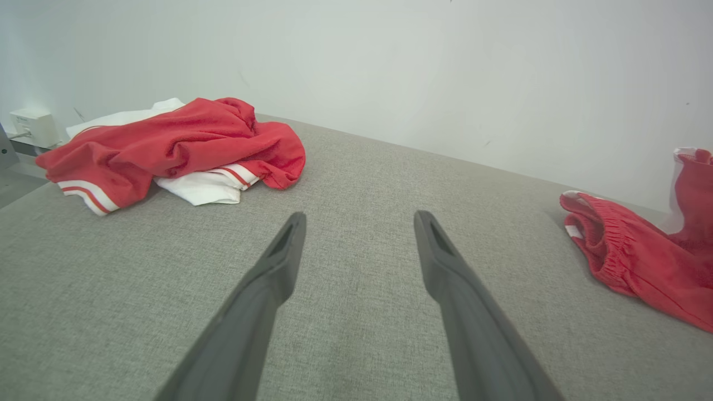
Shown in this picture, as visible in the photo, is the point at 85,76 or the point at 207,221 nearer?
the point at 207,221

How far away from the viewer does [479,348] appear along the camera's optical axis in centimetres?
6.2

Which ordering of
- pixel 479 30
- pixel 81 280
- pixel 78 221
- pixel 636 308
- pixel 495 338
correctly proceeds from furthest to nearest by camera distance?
pixel 479 30 → pixel 636 308 → pixel 78 221 → pixel 81 280 → pixel 495 338

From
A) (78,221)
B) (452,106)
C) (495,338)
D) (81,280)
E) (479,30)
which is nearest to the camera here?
(495,338)

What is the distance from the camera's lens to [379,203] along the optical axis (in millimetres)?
293

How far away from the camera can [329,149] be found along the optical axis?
15.18 inches

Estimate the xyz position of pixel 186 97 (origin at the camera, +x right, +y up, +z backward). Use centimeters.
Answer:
(-40.5, 27.3, -63.3)

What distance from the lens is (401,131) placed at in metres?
0.63

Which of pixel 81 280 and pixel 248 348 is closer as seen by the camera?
pixel 248 348

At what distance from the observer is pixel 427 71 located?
1.824ft

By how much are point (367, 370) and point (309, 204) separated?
0.16 metres

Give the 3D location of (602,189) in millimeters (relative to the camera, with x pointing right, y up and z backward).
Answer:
(618, 57, -654)

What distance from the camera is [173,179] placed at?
244mm

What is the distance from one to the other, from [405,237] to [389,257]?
3.2cm

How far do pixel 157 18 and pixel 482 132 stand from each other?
75.0 cm

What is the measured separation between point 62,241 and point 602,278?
18.54 inches

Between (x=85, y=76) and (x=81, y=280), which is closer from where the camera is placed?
(x=81, y=280)

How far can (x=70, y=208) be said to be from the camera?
0.739ft

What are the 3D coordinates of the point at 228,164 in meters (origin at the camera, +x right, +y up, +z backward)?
(-0.123, 0.046, -0.258)

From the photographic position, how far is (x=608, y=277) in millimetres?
246

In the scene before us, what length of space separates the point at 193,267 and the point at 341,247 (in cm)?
11.6

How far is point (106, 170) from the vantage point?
216 mm

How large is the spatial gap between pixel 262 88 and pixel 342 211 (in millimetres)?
479
